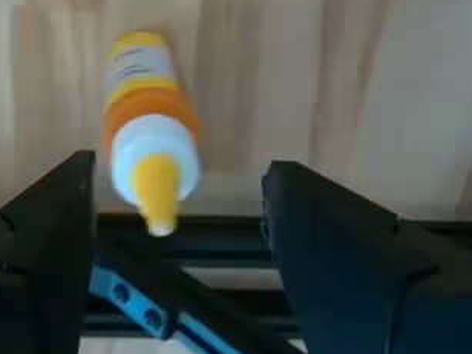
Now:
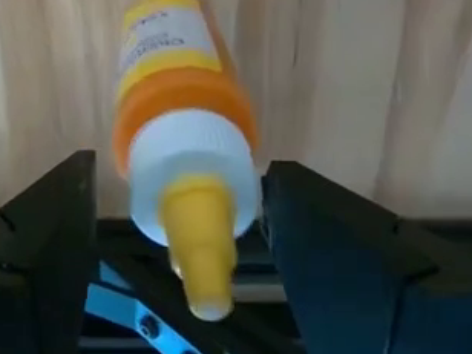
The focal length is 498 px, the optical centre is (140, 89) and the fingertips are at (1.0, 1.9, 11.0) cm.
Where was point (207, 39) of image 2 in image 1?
[171, 70]
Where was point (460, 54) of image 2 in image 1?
[363, 89]
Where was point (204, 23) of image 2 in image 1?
[169, 58]
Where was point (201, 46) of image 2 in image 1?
[167, 75]
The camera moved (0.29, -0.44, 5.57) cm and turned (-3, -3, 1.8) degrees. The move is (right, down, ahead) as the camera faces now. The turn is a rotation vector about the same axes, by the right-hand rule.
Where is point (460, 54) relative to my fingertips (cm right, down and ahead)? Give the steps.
Same point in image 1: (363, 89)
Lens distortion: small
With the camera's turn undone = (363, 89) rotated by (3, 3, -1.8) degrees = (395, 55)
Disparity in x = 395 − 460 = -65 px
Pixels from centre = 395 − 140 = 255 px
Depth = (focal length × move right − pixels from centre × move ahead) / disparity = (498 × 0.29 − 255 × 5.57) / (-65) = (144.42 − 1420.35) / (-65) = -1275.93 / (-65) = 19.6 cm
Right of the camera = (x − centre x) × depth / focal length = (460 − 140) × 19.6 / 498 = 12.6 cm
Down from the camera = (y − centre y) × depth / focal length = (54 − 89) × 19.6 / 498 = -1.4 cm
From the fingertips = (right, down, depth) − fingertips = (12.6, -1.4, 19.6) − (1.0, 1.9, 11.0) = (11.6, -3.3, 8.6) cm
Between the fingers? no
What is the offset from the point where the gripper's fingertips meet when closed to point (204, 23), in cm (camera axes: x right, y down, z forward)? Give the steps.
Same point in image 1: (169, 58)
Lens distortion: small
With the camera's turn undone = (169, 58) rotated by (3, 3, -1.8) degrees = (194, 30)
Disparity in x = 194 − 204 = -10 px
Pixels from centre = 194 − 140 = 54 px
Depth = (focal length × move right − pixels from centre × move ahead) / disparity = (498 × 0.29 − 54 × 5.57) / (-10) = (144.42 − 300.78) / (-10) = -156.36 / (-10) = 15.6 cm
Right of the camera = (x − centre x) × depth / focal length = (204 − 140) × 15.6 / 498 = 2.0 cm
Down from the camera = (y − centre y) × depth / focal length = (23 − 89) × 15.6 / 498 = -2.1 cm
From the fingertips = (right, down, depth) − fingertips = (2.0, -2.1, 15.6) − (1.0, 1.9, 11.0) = (1.0, -4.0, 4.6) cm
Between the fingers? no
